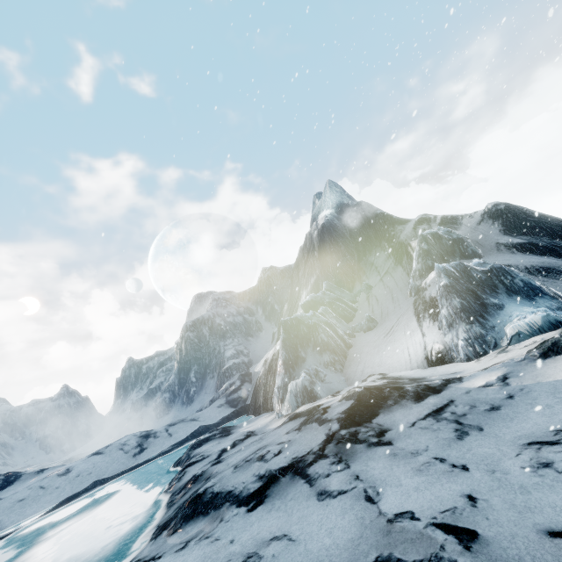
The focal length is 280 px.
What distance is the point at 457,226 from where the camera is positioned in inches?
1292

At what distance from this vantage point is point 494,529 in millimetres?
4223

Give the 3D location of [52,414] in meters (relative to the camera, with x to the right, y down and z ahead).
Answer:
(-61.26, 35.86, 75.25)

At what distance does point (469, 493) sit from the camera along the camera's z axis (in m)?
5.18

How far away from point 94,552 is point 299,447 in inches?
388

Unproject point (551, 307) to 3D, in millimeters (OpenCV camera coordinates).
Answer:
(14384, 1427, 14969)

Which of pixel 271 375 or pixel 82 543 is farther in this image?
pixel 271 375

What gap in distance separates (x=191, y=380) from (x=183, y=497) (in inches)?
2095

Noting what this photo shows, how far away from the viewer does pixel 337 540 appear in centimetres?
537

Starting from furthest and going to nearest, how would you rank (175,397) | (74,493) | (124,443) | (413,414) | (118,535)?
(175,397) > (124,443) > (74,493) > (118,535) > (413,414)

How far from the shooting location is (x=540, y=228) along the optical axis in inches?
992

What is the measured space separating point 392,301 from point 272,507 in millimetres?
24835

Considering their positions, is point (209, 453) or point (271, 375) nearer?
point (209, 453)

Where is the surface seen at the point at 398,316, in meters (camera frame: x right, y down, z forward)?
(10.28, 3.12, 24.64)

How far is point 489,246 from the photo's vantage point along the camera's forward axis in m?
26.0

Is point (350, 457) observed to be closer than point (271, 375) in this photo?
Yes

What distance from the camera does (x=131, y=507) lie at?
52.2 ft

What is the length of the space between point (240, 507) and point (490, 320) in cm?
1594

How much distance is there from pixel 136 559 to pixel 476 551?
9.48 metres

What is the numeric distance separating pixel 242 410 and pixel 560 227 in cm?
3685

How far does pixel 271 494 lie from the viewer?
8195mm

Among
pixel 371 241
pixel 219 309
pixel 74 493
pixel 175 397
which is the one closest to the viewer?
pixel 74 493

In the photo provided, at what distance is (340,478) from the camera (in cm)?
751
